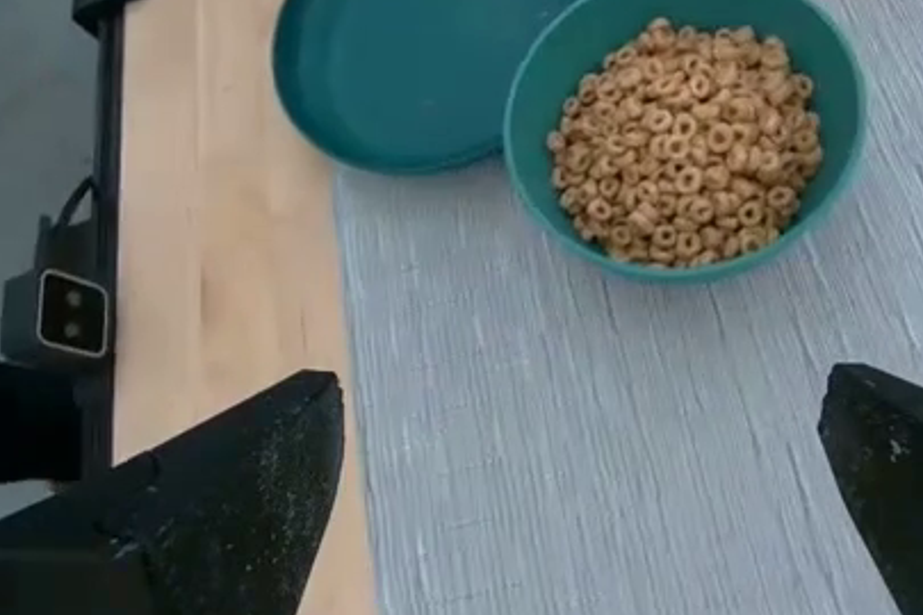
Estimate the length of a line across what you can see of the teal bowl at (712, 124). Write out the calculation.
Physical span: about 15.1 cm
Edges: (504, 124), (864, 124)
Span in the image = 864 - 504 = 360 px
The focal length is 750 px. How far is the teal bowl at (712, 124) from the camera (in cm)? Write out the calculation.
Depth = focal length * physical span / span in the image = 750 * 15.1 / 360 = 31.5 cm
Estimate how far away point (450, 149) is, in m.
0.409
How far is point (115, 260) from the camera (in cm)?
44.8
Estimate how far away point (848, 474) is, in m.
0.100
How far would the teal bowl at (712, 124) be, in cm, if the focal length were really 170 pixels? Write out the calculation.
Depth = focal length * physical span / span in the image = 170 * 15.1 / 360 = 7.1 cm
